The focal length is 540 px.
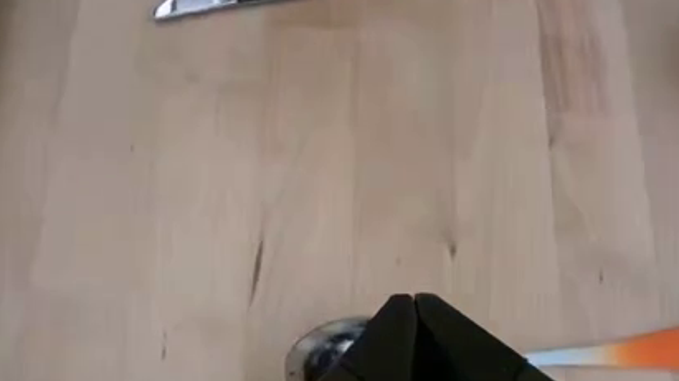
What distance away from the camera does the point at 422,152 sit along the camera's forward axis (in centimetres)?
25.7

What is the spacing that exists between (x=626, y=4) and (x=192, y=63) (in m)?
0.231

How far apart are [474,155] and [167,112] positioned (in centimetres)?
14.8

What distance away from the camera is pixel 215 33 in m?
0.272

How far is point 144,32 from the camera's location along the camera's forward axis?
0.270m

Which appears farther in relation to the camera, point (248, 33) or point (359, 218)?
point (248, 33)

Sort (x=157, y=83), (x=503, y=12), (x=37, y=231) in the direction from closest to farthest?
(x=37, y=231), (x=157, y=83), (x=503, y=12)

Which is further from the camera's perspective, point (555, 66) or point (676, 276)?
point (555, 66)

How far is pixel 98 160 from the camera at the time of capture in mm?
247

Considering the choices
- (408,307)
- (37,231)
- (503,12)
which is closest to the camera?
(408,307)

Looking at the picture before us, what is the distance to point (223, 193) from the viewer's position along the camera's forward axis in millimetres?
245

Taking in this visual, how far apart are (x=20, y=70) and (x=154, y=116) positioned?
7.0 centimetres

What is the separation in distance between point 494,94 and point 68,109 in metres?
0.206

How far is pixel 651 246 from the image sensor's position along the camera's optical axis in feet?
0.810

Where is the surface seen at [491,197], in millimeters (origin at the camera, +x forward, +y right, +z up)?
(251, 71, -3)

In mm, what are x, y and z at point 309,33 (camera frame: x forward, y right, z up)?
(275, -15, 79)

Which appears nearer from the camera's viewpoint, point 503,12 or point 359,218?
point 359,218

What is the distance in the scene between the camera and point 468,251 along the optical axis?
0.242 metres

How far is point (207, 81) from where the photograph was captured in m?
0.263

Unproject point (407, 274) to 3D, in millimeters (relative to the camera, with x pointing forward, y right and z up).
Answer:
(237, 30, -38)

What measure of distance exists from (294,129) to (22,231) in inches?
5.11

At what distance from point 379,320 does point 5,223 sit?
8.41 inches

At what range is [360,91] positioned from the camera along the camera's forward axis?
0.265m
